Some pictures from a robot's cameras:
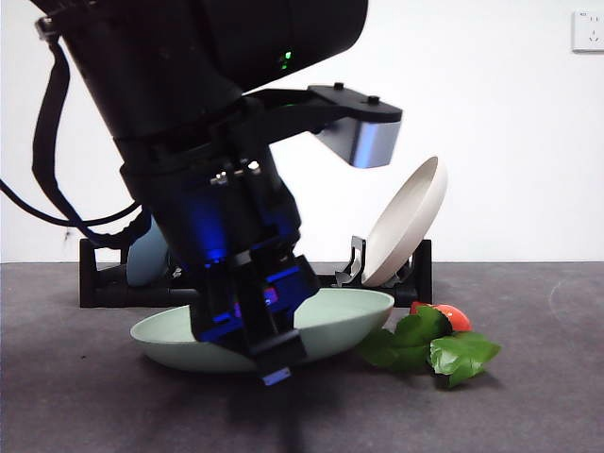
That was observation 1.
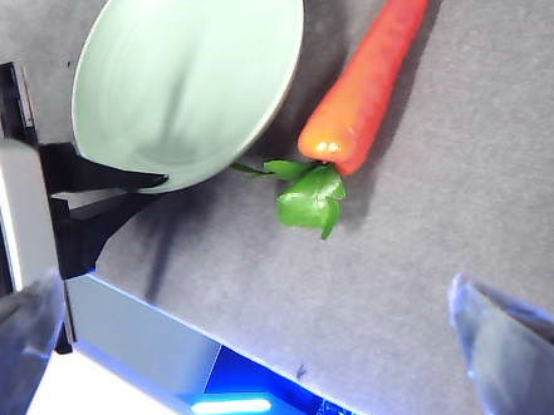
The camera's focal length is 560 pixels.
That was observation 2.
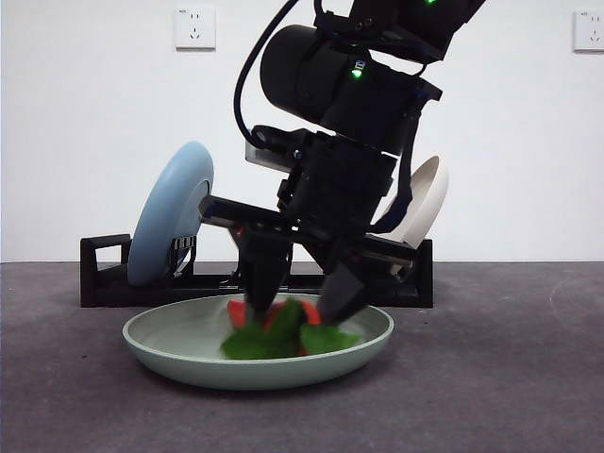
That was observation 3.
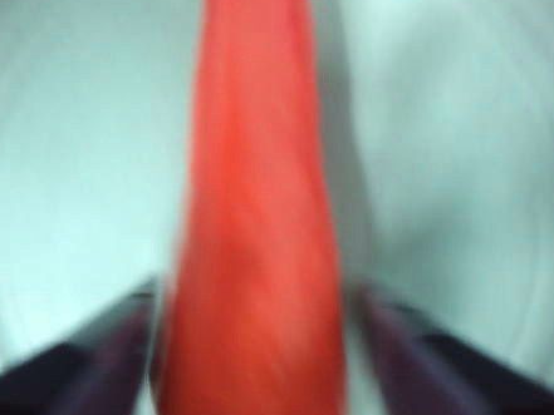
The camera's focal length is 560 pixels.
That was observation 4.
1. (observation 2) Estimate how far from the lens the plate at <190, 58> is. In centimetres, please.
42.0 centimetres
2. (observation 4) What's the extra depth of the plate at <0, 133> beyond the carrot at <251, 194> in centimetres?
5.1 centimetres
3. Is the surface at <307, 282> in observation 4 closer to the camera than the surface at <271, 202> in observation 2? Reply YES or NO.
YES
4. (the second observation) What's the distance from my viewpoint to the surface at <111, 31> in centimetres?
45.3 centimetres
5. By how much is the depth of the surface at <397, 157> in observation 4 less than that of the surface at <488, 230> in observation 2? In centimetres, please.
17.5 centimetres
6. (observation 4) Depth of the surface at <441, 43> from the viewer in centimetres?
13.6 centimetres
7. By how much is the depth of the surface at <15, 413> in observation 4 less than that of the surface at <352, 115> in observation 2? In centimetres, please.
25.2 centimetres
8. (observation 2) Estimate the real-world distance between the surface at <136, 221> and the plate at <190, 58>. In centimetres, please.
12.9 centimetres
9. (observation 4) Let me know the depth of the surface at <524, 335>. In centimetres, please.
13.2 centimetres
